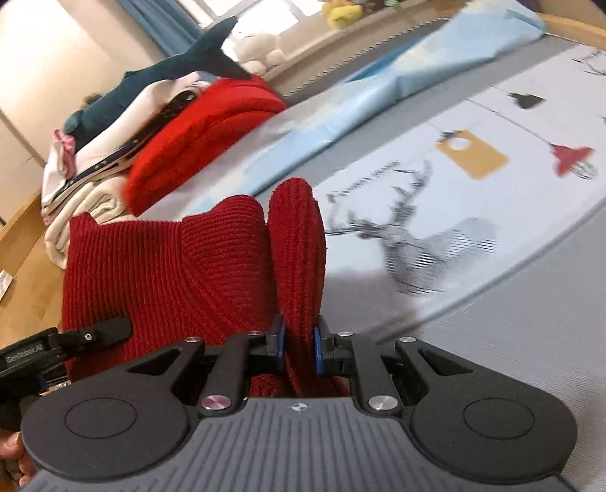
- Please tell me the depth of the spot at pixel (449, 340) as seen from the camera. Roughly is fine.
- Approximately 21 cm.
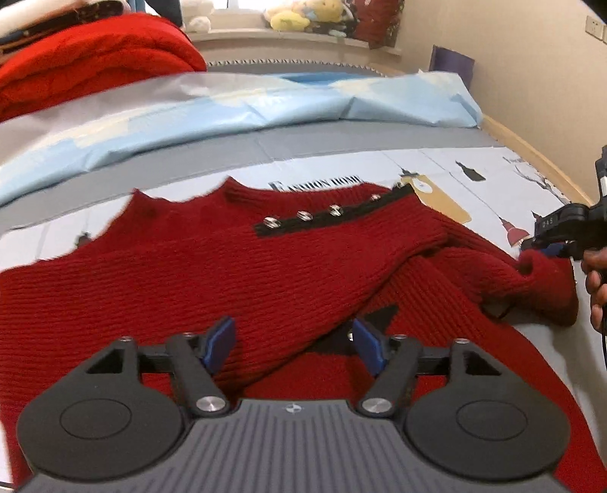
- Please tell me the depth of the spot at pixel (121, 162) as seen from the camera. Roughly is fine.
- Approximately 36 cm.
